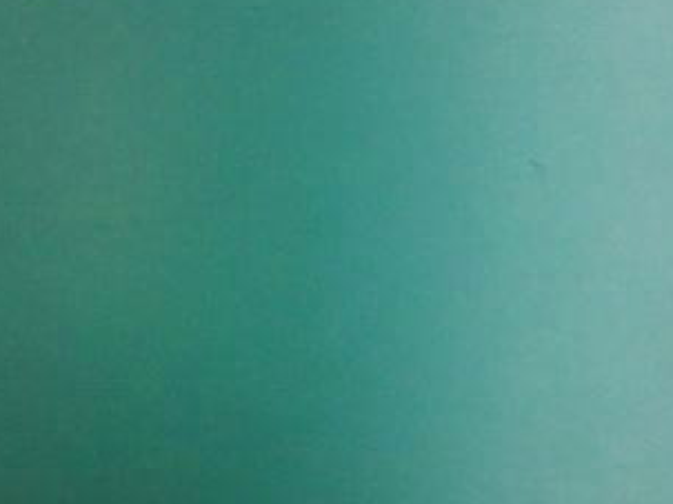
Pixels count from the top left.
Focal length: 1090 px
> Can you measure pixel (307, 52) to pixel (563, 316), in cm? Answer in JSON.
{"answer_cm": 14.4}
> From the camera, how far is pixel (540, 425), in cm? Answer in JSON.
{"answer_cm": 34.1}
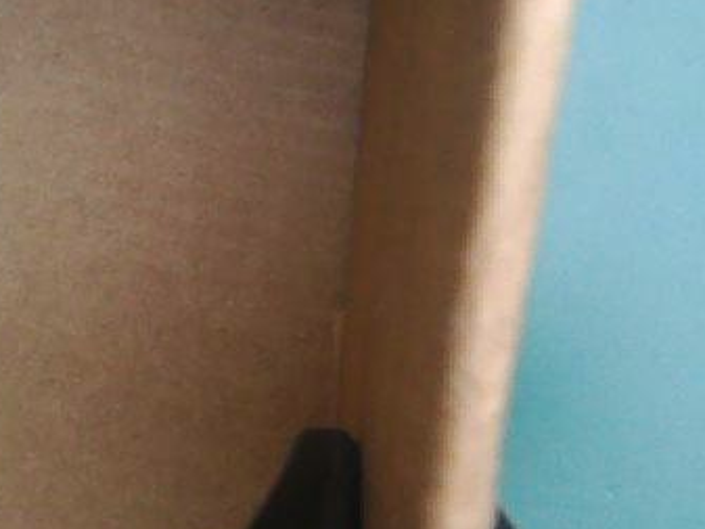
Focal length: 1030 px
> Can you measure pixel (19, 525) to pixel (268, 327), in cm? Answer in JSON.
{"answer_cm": 4.7}
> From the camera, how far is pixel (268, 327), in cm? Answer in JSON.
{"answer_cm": 15.2}
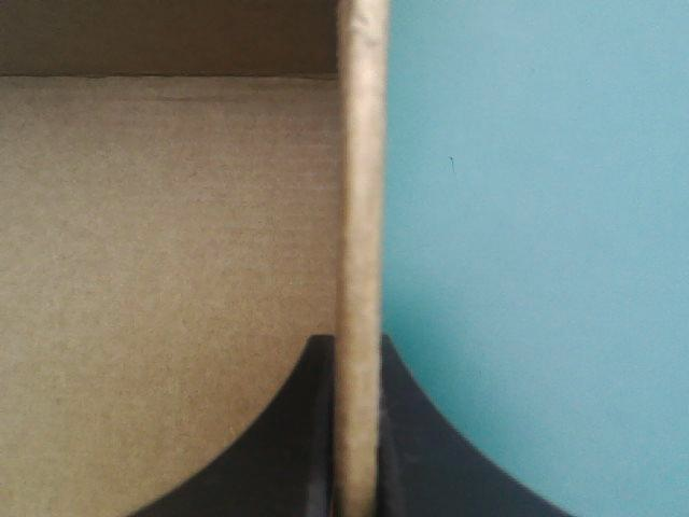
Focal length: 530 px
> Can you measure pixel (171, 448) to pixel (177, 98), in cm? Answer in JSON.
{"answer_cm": 10.1}
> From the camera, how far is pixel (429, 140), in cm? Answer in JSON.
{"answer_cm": 38.7}
